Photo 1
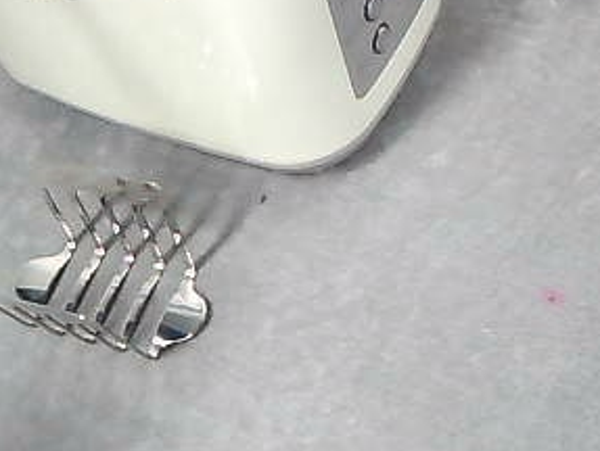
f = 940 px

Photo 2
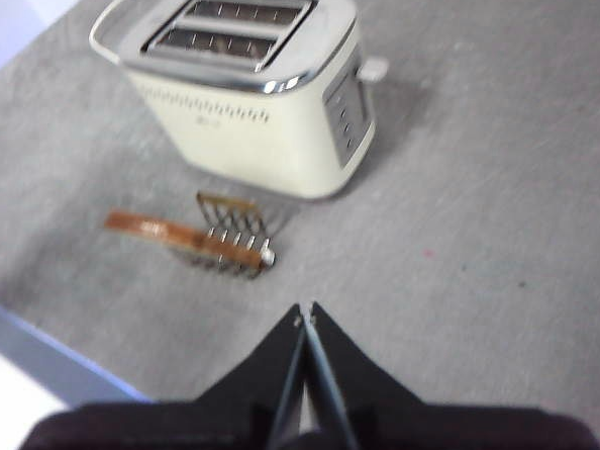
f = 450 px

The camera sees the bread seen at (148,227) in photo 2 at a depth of 0.394 meters.
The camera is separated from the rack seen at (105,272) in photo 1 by 0.496 meters.
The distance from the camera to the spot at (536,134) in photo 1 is 0.476 meters.
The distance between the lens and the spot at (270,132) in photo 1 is 0.457 meters.
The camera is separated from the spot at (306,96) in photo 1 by 0.436 meters.
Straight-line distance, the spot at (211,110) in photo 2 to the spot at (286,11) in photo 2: 0.120 meters.
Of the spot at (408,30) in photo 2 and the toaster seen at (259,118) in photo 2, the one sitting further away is the spot at (408,30) in photo 2.
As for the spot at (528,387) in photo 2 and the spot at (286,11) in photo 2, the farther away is the spot at (286,11) in photo 2.
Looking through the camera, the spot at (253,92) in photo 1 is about 0.433 meters away.
